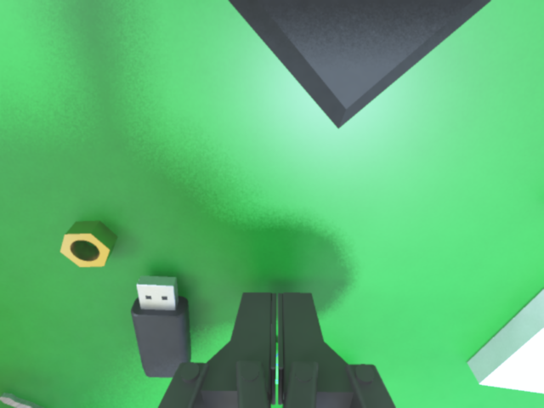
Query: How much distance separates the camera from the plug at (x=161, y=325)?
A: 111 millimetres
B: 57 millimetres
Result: A
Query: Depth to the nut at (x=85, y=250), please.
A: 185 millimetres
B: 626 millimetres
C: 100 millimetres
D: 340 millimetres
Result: C
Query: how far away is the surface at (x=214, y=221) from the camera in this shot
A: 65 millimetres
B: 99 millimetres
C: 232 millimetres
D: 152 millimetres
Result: B
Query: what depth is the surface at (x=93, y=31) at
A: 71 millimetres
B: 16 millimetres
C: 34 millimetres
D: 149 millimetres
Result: A
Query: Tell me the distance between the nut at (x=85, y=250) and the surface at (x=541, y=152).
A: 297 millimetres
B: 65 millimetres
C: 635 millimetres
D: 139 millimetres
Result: D
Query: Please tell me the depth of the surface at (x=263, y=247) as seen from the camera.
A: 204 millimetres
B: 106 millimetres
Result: B
